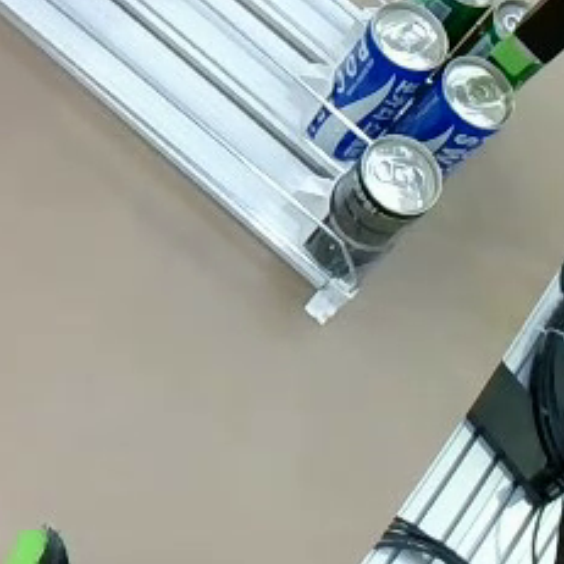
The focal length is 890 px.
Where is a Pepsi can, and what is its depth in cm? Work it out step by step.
Pixel: (401, 47)
Opposite edges: (345, 57), (408, 104)
Size in the image = sqrt((408 - 345)**2 + (104 - 57)**2) = 79 px
Real size ~ 5.0 cm
Depth = focal length * real size / size in the image = 890 * 5.0 / 79 = 56.3 cm
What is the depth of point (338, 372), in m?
0.60
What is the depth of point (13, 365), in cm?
54.3
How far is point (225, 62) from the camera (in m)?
0.65
